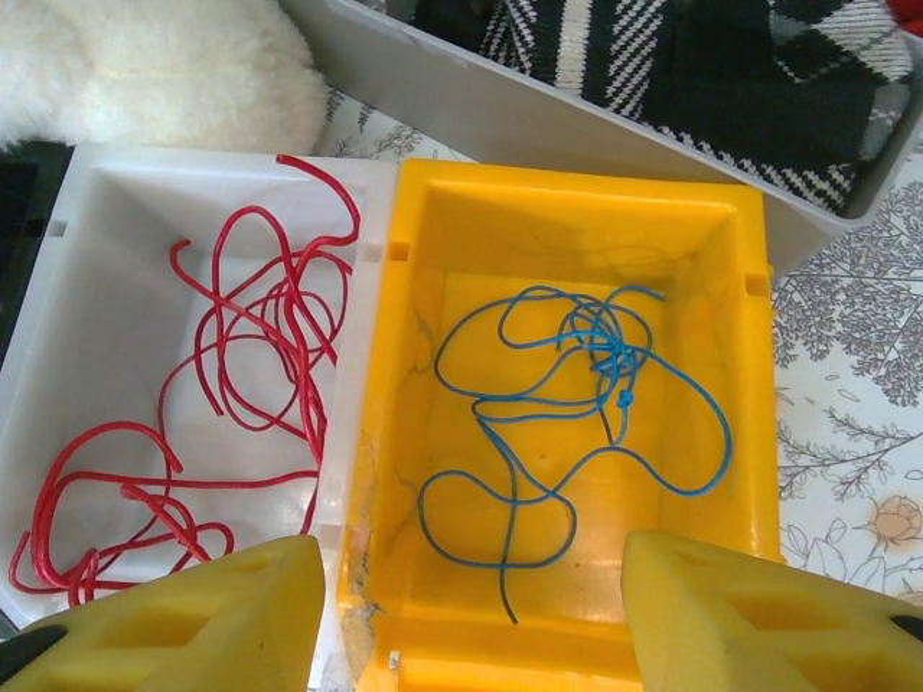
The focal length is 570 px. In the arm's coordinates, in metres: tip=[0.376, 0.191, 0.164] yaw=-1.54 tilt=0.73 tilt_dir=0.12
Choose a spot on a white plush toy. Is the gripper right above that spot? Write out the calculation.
White plush toy: pixel (162, 72)
Where the gripper would land: (499, 532)
Error right in the picture ≈ -0.107 m
Error up in the picture ≈ 0.154 m
Picture right, in the arm's axes = (cos(yaw), sin(yaw)) = (cos(-1.54), sin(-1.54)) = (0.031, -1.000)
Picture up, in the arm's axes = (-sin(yaw), cos(yaw)) = (1.000, 0.031)
Move = error right × picture right + error up × picture up = -0.107 × (0.031, -1.000) + 0.154 × (1.000, 0.031) = (0.151, 0.112) m
Target = tip + move = (0.376, 0.191) + (0.151, 0.112) = (0.527, 0.303) m
Length of the move = √(0.151² + 0.112²) = 0.188 m
Lined up (within 0.02 m)? 0.188 ≥ 0.02, so no
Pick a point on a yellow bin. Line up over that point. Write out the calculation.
Yellow bin: pixel (482, 234)
Where the gripper would land: (499, 532)
Error right in the picture ≈ -0.001 m
Error up in the picture ≈ 0.107 m
Picture right, in the arm's axes = (cos(yaw), sin(yaw)) = (cos(-1.54), sin(-1.54)) = (0.031, -1.000)
Picture up, in the arm's axes = (-sin(yaw), cos(yaw)) = (1.000, 0.031)
Move = error right × picture right + error up × picture up = -0.001 × (0.031, -1.000) + 0.107 × (1.000, 0.031) = (0.107, 0.004) m
Target = tip + move = (0.376, 0.191) + (0.107, 0.004) = (0.483, 0.195) m
Length of the move = √(0.107² + 0.004²) = 0.107 m
Lined up before the move (within 0.02 m)? 0.107 ≥ 0.02, so no
